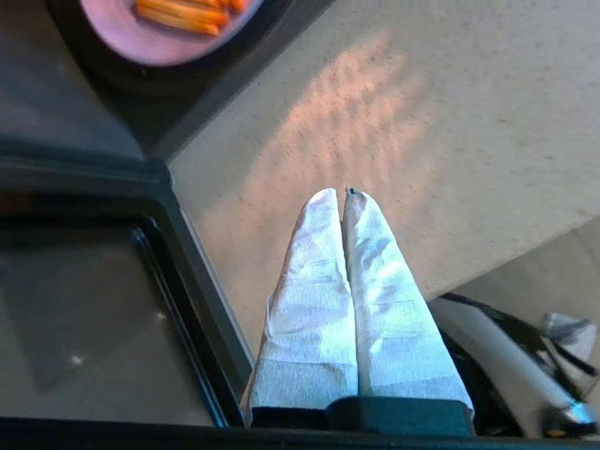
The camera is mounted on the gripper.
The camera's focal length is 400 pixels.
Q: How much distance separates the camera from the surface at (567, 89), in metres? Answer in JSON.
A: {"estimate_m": 0.262}
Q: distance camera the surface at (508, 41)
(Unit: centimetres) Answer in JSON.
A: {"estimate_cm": 28.6}
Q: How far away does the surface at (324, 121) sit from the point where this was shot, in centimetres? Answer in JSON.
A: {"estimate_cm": 34.9}
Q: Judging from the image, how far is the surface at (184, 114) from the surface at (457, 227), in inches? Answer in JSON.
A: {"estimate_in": 9.5}
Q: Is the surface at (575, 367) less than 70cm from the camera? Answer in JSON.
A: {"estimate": false}
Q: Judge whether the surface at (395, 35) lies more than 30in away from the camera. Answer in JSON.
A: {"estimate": false}
